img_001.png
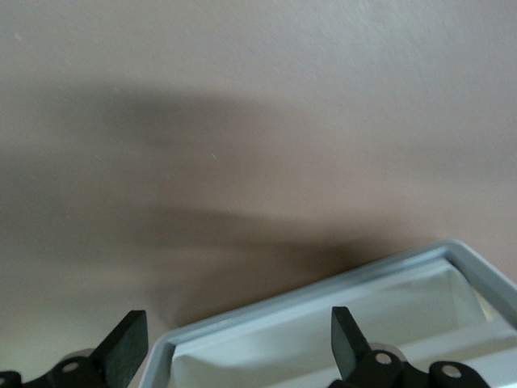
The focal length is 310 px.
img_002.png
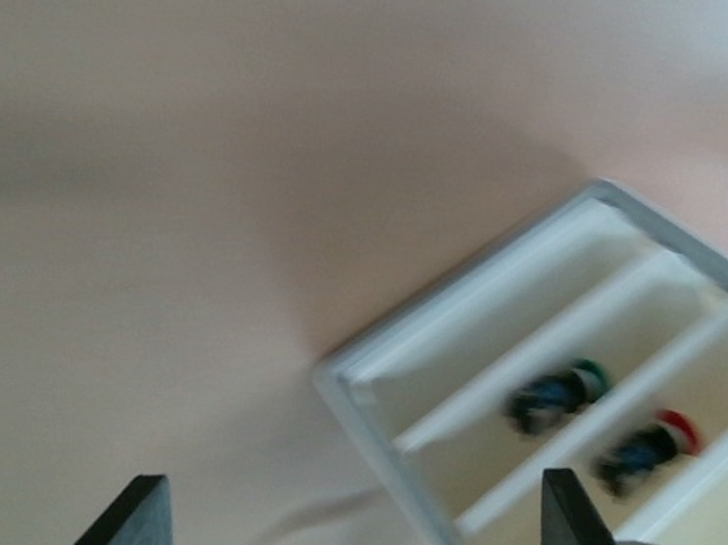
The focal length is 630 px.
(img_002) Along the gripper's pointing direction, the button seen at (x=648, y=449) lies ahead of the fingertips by 30 cm.
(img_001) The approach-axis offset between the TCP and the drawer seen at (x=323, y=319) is 9 cm.
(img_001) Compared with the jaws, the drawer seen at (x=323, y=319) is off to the right.
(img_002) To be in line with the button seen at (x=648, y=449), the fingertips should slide 20 cm to the right.
